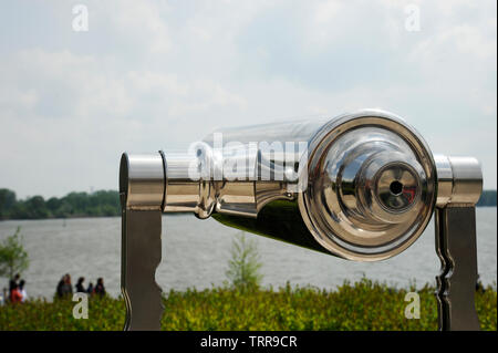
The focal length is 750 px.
Looking at this photo, what's the depth of the stainless steel telescope?
~35.9 inches

I'd like the distance from the camera to point 305,197.
~35.9 inches

How much distance separates the camera from point 128,292?
~40.3 inches

